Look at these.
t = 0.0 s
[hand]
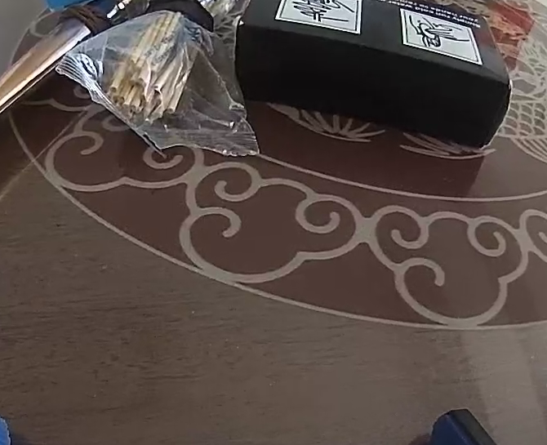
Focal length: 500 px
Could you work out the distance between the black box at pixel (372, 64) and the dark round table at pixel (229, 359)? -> 4.4 in
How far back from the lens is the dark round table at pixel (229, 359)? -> 5.0 in
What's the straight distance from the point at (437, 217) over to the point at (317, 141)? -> 2.0 in
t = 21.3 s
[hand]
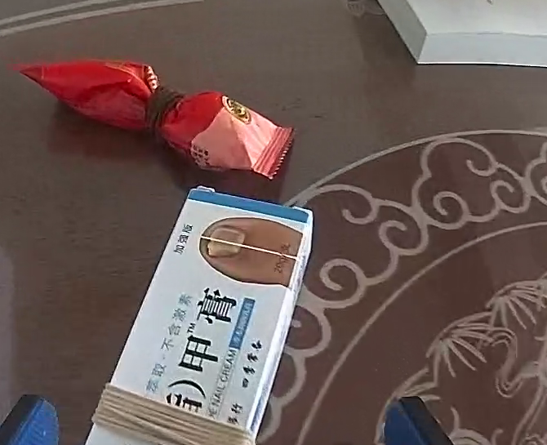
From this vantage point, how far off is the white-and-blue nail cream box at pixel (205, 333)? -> 5.4 in
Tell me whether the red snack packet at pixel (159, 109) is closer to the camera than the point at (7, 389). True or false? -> False
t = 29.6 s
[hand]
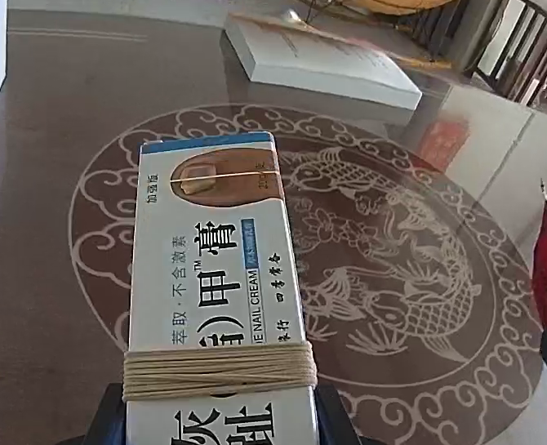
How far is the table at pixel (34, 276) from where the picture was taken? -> 9.7 in
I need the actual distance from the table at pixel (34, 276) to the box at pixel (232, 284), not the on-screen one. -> 6.8 in
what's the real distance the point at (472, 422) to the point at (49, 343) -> 9.5 in
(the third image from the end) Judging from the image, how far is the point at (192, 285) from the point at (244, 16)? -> 3.9 in
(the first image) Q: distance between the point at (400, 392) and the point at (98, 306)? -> 3.4 in
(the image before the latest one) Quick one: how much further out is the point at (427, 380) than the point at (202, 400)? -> 1.3 in
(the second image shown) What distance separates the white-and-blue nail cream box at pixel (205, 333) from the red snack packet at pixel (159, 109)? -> 3.7 in
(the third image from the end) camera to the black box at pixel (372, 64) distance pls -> 6.7 in
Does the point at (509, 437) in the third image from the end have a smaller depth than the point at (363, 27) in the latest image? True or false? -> True
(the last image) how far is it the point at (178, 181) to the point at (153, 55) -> 15.0 in
